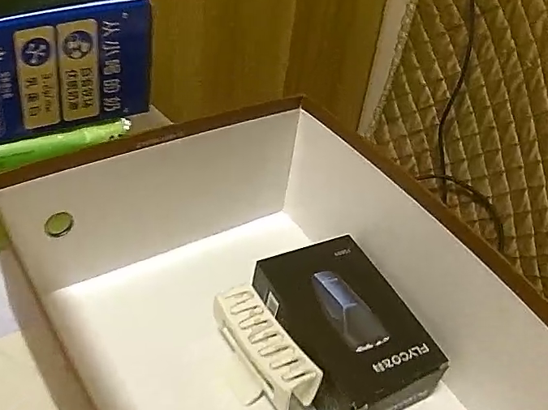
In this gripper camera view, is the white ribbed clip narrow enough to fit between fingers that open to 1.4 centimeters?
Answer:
No.
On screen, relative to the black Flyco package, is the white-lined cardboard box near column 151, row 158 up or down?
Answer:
up
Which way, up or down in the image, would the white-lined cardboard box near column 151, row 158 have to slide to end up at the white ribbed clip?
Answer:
down
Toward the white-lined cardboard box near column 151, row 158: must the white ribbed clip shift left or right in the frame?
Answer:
left
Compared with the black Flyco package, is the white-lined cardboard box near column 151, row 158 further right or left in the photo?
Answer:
left
